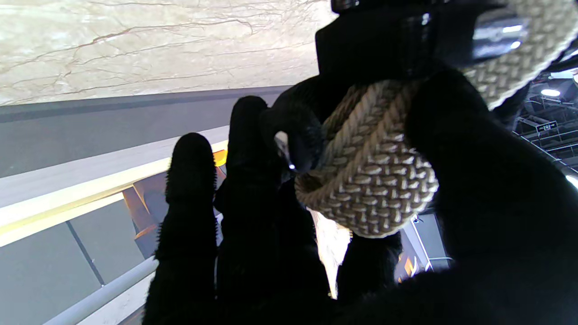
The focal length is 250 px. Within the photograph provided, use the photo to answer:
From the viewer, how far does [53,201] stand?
279 mm

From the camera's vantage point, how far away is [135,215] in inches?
13.16

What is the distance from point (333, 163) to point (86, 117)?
393mm

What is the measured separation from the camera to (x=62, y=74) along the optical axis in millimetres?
272

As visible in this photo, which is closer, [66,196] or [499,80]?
[499,80]

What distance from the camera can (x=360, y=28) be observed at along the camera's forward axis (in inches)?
3.47

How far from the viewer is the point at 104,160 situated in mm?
335

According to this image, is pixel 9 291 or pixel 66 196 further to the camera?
pixel 66 196

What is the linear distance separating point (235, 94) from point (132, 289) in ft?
1.468

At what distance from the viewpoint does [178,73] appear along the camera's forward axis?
15.48 inches

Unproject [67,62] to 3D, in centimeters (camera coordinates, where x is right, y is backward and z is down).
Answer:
(-23.2, -25.4, -10.5)

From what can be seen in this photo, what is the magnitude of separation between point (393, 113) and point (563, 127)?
4964mm

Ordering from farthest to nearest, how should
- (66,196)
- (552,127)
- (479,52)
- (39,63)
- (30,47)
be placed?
(552,127)
(66,196)
(39,63)
(30,47)
(479,52)

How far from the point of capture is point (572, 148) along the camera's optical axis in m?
3.243

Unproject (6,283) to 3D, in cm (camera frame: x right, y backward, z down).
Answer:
(-27.1, -22.9, 11.6)

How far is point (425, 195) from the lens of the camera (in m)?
0.094

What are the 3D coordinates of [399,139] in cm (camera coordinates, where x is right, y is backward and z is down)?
(3.8, -8.5, -0.8)

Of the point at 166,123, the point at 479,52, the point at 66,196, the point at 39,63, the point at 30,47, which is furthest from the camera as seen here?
the point at 166,123

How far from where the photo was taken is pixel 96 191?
1.028 ft

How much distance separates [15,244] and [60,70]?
18.7cm

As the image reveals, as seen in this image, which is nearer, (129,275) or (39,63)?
(39,63)

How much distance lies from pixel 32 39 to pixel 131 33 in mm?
79

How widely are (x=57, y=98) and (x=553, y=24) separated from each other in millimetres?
453
